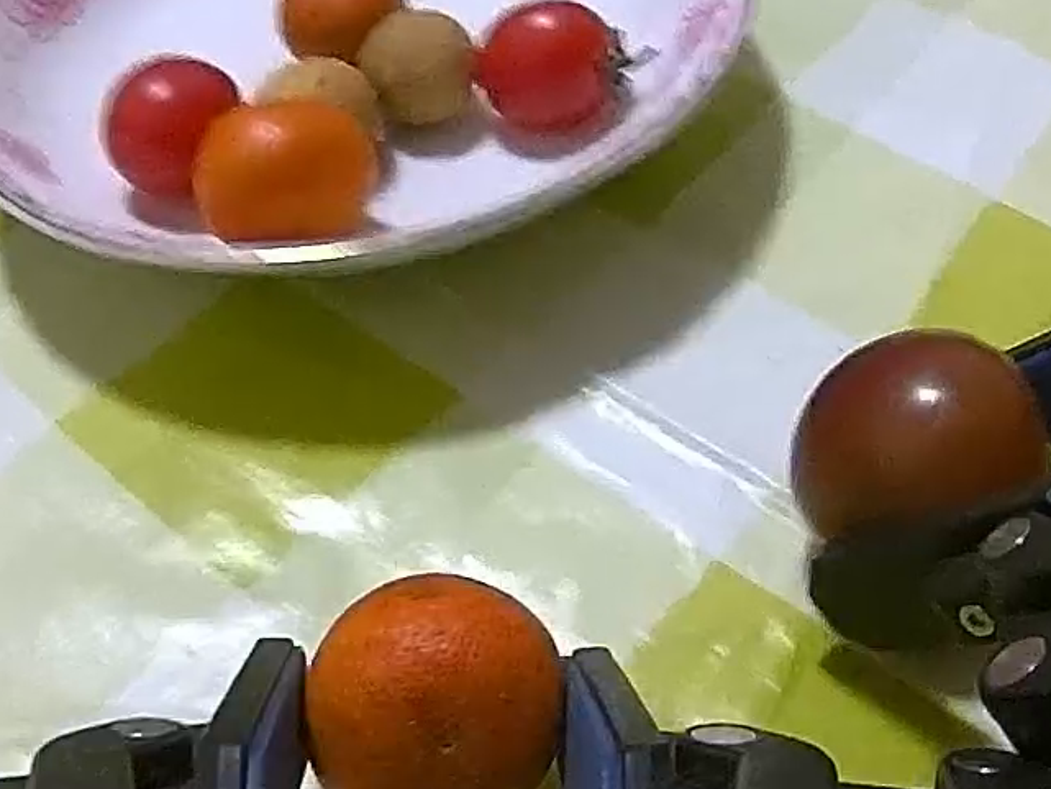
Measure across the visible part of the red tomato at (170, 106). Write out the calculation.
True span: about 2.9 cm
Endpoints: (130, 184), (195, 59)
Span in pixels = sqrt((195 - 130)^2 + (184 - 59)^2) = 141 px
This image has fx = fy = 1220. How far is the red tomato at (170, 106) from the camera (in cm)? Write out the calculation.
Depth = focal length * true span / span in pixels = 1220 * 2.9 / 141 = 25.1 cm
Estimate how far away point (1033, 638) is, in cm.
11.0
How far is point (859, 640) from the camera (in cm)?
16.4
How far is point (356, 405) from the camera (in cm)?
21.9
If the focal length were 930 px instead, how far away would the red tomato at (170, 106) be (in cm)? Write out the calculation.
Depth = focal length * true span / span in pixels = 930 * 2.9 / 141 = 19.1 cm
